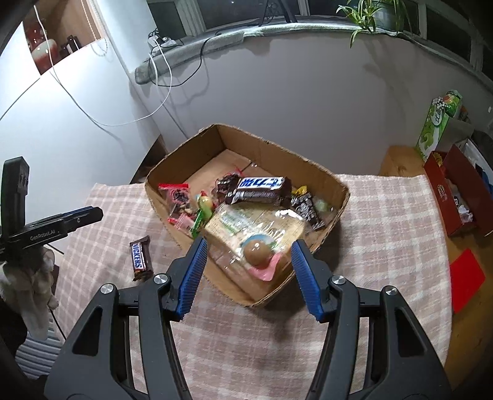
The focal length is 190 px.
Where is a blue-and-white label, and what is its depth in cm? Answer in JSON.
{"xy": [271, 184], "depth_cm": 21.3}
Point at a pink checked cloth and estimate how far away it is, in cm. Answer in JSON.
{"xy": [235, 352], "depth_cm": 16.4}
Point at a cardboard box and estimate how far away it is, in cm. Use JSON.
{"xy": [219, 149], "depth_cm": 35.8}
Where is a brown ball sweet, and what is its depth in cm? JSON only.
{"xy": [257, 253], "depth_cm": 17.4}
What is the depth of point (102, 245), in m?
0.300
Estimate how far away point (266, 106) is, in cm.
59.3
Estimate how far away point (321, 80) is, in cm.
47.3
